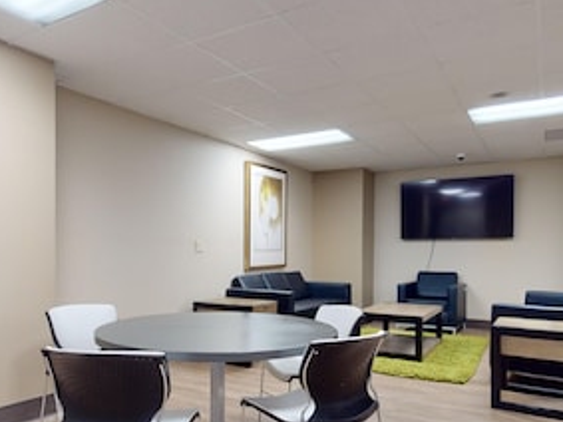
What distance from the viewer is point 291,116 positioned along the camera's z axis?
4.99 metres

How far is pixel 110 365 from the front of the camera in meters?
1.49

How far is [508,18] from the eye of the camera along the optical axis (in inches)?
119

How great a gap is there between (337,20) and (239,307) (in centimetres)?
306

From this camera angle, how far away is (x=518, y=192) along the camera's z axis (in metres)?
7.45

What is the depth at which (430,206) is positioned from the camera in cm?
778

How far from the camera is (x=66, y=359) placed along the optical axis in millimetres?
1526

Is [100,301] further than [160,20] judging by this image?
Yes

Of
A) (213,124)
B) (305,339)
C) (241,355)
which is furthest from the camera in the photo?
(213,124)

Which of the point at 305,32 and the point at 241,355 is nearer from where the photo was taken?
the point at 241,355

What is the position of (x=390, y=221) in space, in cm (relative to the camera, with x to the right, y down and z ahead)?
(183, 24, 823)

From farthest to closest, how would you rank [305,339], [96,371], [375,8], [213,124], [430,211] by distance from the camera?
[430,211], [213,124], [375,8], [305,339], [96,371]

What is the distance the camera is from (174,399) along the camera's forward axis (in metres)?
3.57

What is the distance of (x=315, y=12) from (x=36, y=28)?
5.72 ft

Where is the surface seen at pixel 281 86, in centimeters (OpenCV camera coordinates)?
(-3, -103, 410)

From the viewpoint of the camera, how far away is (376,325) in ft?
23.0

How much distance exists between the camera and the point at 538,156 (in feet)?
23.8

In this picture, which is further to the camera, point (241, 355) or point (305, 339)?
point (305, 339)

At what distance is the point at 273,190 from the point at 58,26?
4.46 meters

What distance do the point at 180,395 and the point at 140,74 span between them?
2622 mm

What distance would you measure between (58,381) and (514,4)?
3.05m

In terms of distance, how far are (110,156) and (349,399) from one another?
3.38 m

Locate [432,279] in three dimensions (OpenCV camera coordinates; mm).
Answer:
(2324, 1127, 7448)
